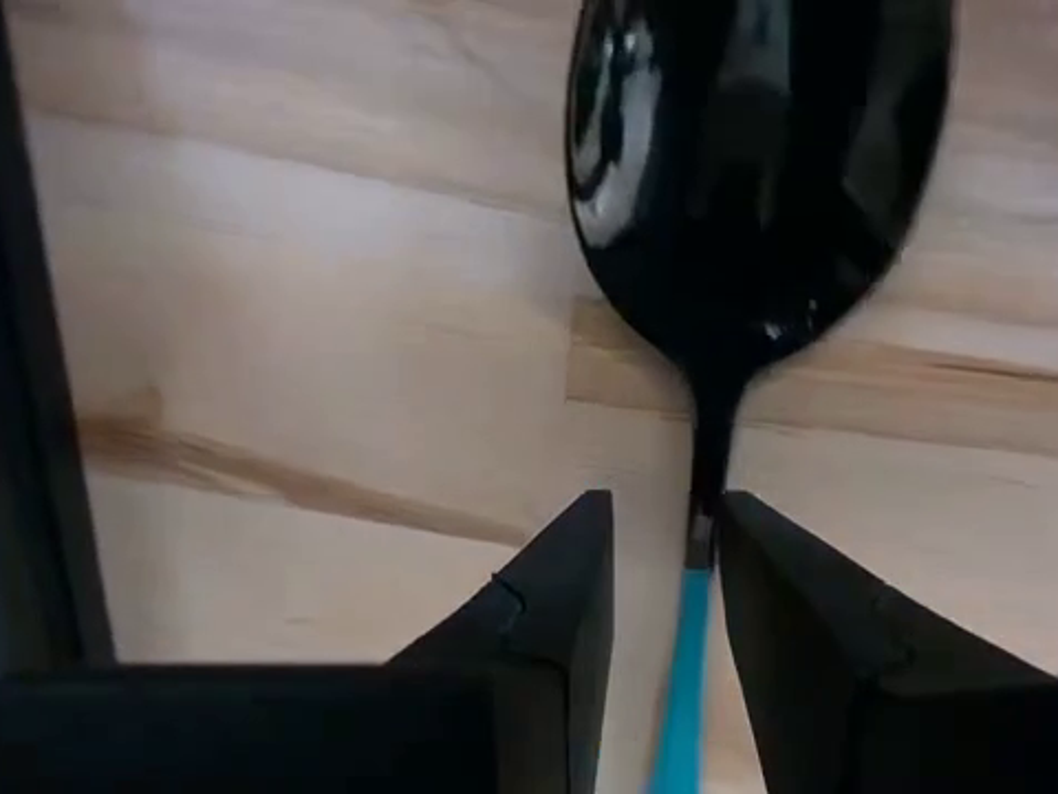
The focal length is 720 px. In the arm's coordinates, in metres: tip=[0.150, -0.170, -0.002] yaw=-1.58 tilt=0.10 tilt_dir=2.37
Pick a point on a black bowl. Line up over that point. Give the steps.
Black bowl: at (757, 155)
Where the gripper would land: (670, 483)
Gap right in the image ~ 0.010 m
Gap up in the image ~ 0.054 m
Image right, in the arm's axes = (cos(yaw), sin(yaw)) = (cos(-1.58), sin(-1.58)) = (-0.009, -1.000)
Image up, in the arm's axes = (-sin(yaw), cos(yaw)) = (1.000, -0.009)
Move = gap right * image right + gap up * image up = 0.010 * (-0.009, -1.000) + 0.054 * (1.000, -0.009) = (0.054, -0.010) m
Goal = tip + move = (0.150, -0.170) + (0.054, -0.010) = (0.204, -0.180) m
Distance to move = sqrt(0.054**2 + (-0.010)**2) = 0.055 m
Lined up before moving (within 0.02 m)? 0.055 >= 0.02, so no
